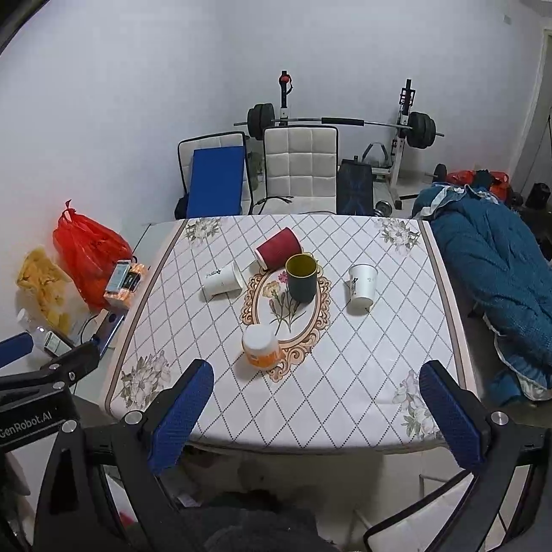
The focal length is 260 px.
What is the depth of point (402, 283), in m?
0.695
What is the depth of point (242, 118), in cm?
195.3
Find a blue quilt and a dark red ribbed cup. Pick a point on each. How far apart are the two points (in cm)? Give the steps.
Blue quilt: at (537, 321), depth ≈ 89.0 cm
Dark red ribbed cup: at (283, 246), depth ≈ 68.3 cm
Difference in the image plane ≈ 116.1 cm
Depth difference = 89.0 - 68.3 = 20.7 cm
Total distance = √(difference in the image plane² + depth difference²) = √(116.1² + 20.7²) = 117.9 cm
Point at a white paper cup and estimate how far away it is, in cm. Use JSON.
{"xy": [223, 280], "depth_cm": 62.7}
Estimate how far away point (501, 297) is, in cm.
107.8
